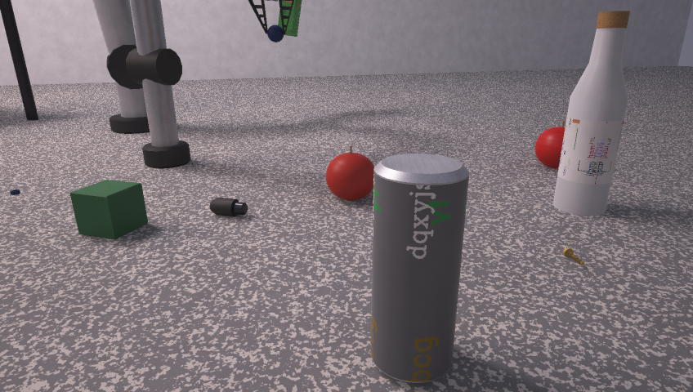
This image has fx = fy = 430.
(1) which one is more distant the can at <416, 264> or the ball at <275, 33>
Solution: The ball
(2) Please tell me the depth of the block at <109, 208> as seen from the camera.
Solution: 45.6 centimeters
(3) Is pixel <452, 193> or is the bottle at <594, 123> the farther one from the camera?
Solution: The bottle at <594, 123>
